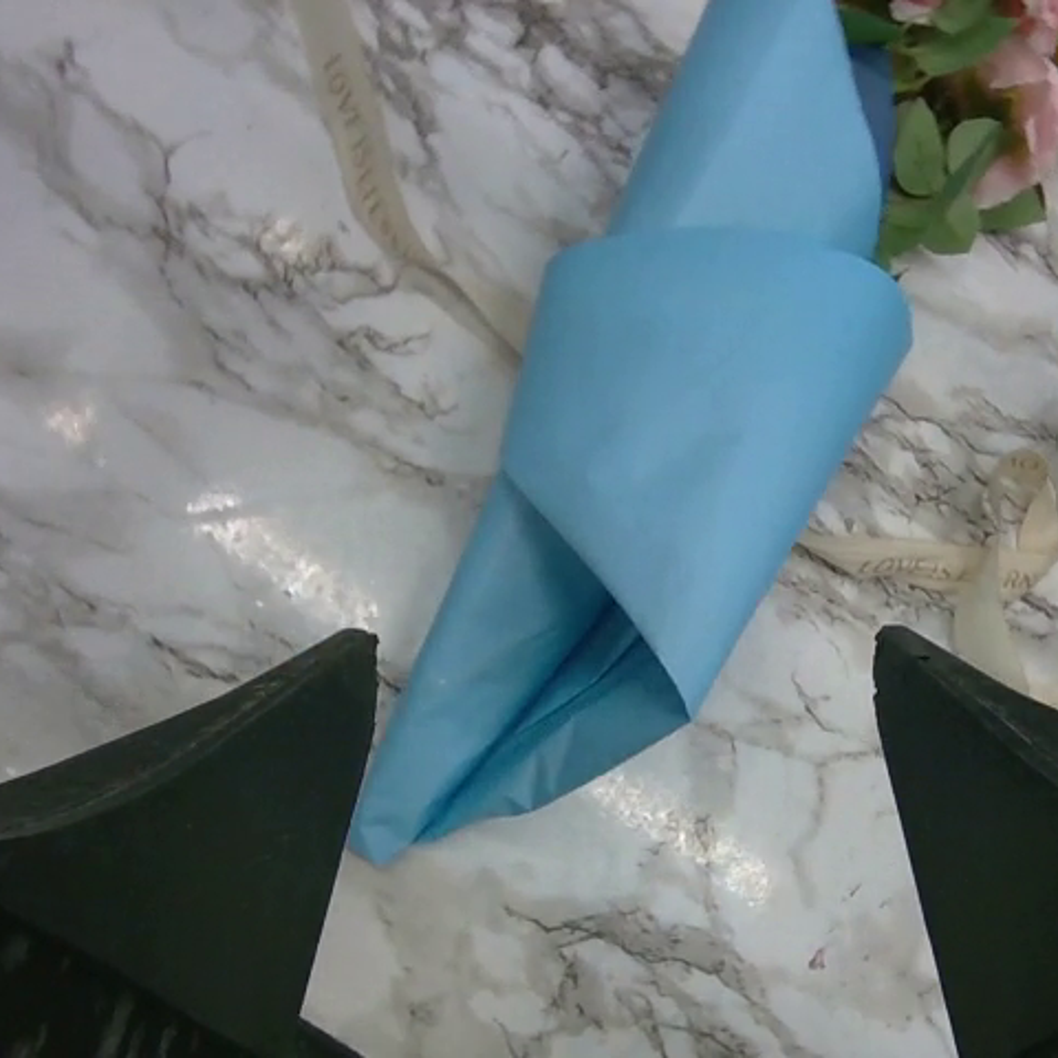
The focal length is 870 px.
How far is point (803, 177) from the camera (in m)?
0.335
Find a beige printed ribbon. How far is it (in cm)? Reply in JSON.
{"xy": [990, 574], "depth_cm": 38.5}
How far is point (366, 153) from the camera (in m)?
0.357
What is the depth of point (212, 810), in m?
0.094
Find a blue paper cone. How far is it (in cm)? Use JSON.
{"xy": [717, 342], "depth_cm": 29.3}
